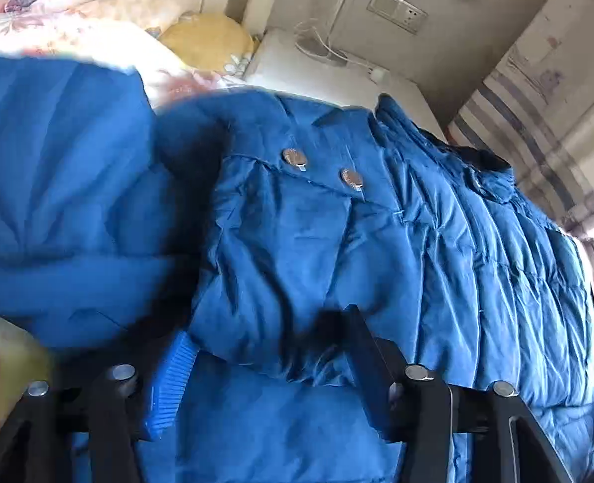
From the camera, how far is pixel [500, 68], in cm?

It's roughly 58.1 cm from the lens.

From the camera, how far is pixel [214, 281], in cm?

It's roughly 9.7 cm from the lens.

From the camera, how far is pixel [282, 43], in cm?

It's roughly 68.3 cm from the lens.

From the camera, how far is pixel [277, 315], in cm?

It's roughly 10.3 cm from the lens.

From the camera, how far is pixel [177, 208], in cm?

It's roughly 12.7 cm from the lens.

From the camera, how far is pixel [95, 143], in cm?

It's roughly 10.6 cm from the lens.

